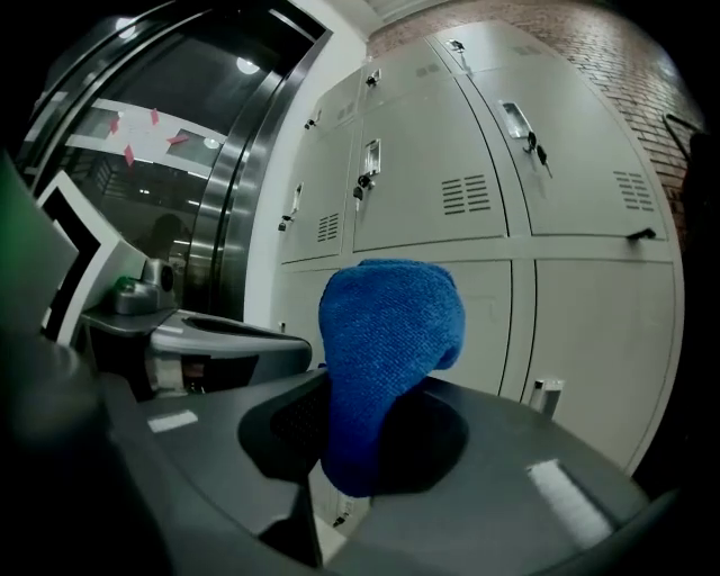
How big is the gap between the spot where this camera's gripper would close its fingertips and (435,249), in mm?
205

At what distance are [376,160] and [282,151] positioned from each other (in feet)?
1.577

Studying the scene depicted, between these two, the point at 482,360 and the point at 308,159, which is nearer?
the point at 482,360

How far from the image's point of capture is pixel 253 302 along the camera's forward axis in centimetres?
49.4

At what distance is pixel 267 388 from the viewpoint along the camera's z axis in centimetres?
6.0

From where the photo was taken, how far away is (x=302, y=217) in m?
0.471

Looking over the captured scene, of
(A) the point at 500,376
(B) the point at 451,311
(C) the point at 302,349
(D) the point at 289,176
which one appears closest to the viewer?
(B) the point at 451,311

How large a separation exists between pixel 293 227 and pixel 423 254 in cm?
41.8

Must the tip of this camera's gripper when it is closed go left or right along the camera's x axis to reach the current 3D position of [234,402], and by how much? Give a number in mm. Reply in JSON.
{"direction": "left", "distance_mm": 37}

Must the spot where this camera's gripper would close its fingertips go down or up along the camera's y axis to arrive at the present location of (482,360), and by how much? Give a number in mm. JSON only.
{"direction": "down", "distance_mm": 44}

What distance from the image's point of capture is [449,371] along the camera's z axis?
0.204 m

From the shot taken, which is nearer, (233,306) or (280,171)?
(233,306)

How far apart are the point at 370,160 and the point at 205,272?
53.5 cm

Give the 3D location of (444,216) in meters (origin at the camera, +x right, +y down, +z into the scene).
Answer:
(0.126, -0.103, 0.229)

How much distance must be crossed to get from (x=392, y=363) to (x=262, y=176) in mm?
690

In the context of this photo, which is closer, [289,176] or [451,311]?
[451,311]

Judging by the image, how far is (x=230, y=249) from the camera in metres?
0.428

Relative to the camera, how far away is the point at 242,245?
1.497 ft

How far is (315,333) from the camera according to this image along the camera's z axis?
38.0 centimetres

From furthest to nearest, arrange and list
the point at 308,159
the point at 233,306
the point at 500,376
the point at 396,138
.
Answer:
the point at 308,159
the point at 233,306
the point at 396,138
the point at 500,376

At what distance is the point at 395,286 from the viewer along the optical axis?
0.076 metres

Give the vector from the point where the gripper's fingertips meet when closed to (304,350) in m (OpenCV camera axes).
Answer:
(-0.036, -0.003, 0.016)

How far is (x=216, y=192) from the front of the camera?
15.49 inches

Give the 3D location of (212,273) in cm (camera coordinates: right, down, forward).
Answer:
(-43.2, -3.4, 40.3)

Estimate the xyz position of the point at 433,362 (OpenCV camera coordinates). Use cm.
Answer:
(3.0, 3.2, 6.3)

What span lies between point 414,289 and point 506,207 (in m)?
0.228

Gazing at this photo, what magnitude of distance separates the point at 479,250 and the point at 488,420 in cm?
21.8
